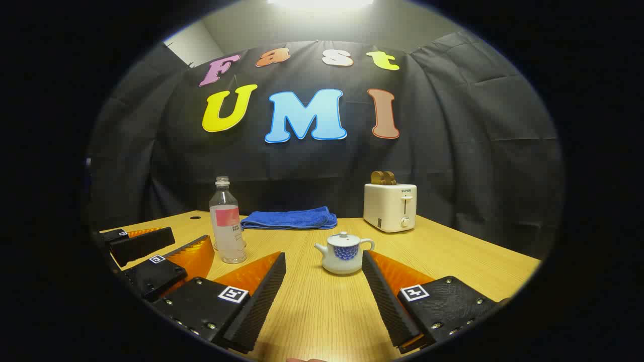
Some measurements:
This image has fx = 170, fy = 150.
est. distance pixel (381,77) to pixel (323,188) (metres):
0.763
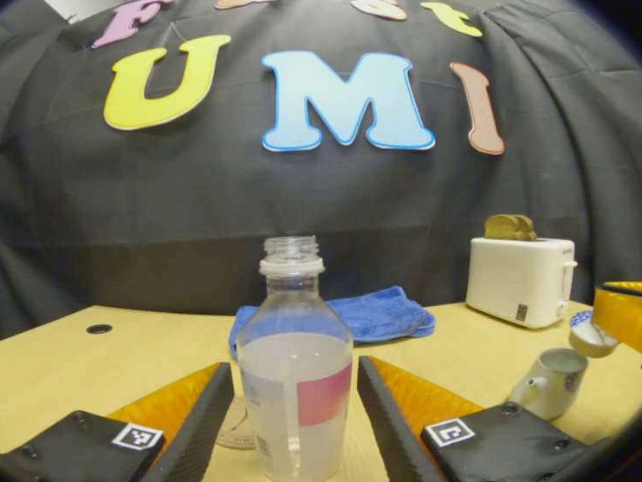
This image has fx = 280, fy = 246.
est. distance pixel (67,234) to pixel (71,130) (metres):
0.325
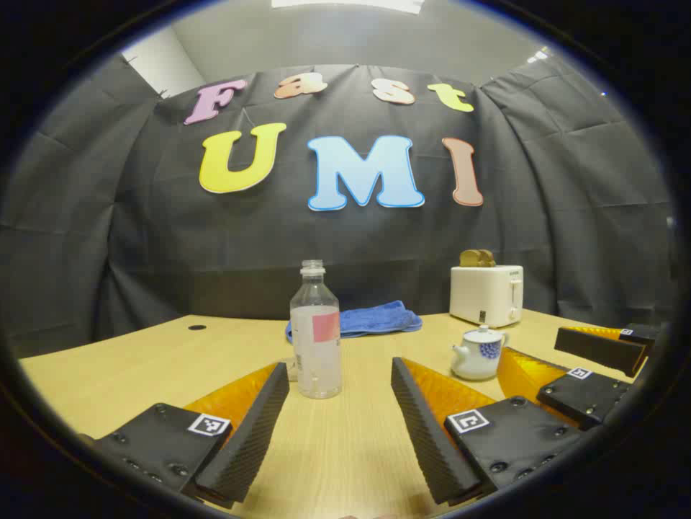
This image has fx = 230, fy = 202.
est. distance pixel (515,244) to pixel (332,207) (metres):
0.734
